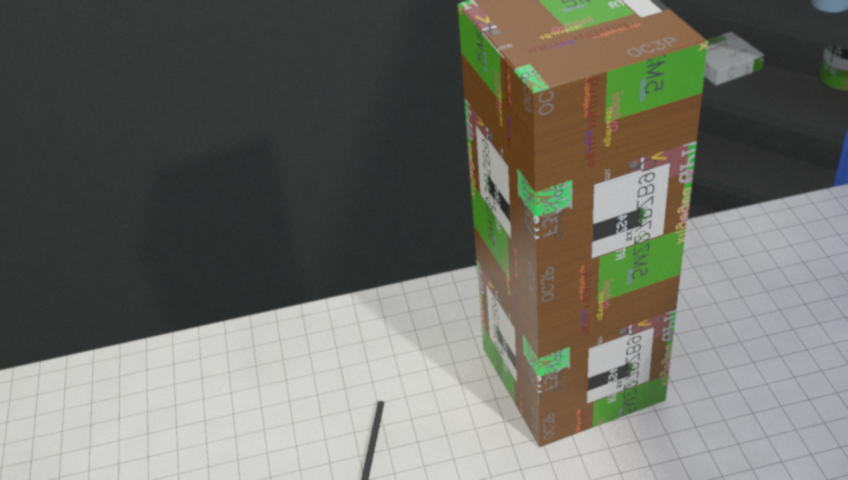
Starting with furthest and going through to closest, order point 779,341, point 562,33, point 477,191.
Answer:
point 779,341 > point 477,191 > point 562,33

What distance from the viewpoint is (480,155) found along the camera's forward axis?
0.422m

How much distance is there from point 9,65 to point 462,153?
15.54 inches

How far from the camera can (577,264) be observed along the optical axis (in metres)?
0.403

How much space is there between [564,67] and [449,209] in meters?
0.626

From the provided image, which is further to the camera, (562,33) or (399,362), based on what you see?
(399,362)

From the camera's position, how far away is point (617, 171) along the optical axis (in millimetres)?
378

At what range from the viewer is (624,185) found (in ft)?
1.262

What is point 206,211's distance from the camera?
911 millimetres

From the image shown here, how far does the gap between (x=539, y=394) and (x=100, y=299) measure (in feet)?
2.027

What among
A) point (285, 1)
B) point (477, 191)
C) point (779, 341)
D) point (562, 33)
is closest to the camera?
point (562, 33)

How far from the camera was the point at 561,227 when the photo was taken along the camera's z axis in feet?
1.268

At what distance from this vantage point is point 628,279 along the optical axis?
42.1cm

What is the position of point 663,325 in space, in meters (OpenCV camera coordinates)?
(0.108, 0.039, 0.450)

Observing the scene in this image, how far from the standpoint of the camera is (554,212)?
380 millimetres

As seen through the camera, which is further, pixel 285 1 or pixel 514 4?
pixel 285 1

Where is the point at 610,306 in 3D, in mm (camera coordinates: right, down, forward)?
(80, 29, 428)

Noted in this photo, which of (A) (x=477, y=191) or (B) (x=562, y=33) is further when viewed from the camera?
(A) (x=477, y=191)

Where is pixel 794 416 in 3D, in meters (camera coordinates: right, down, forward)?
(0.177, 0.084, 0.477)

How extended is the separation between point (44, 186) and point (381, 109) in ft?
0.975

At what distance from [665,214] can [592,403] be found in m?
0.110

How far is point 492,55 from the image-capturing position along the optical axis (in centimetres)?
36.9

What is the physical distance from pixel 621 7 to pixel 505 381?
0.204 meters
